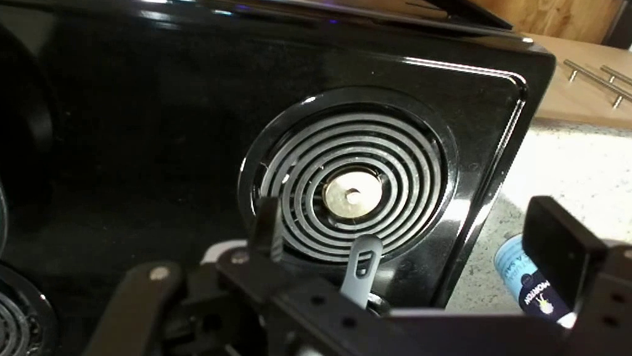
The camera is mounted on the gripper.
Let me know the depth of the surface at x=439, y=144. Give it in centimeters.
~46.6 cm
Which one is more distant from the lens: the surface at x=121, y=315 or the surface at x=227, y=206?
The surface at x=227, y=206
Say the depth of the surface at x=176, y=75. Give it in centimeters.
~39.0 cm
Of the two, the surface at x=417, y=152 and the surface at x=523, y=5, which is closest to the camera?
The surface at x=417, y=152
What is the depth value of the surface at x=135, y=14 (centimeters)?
~35.6 cm
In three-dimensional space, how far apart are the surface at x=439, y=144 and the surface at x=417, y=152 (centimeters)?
~2.8 cm
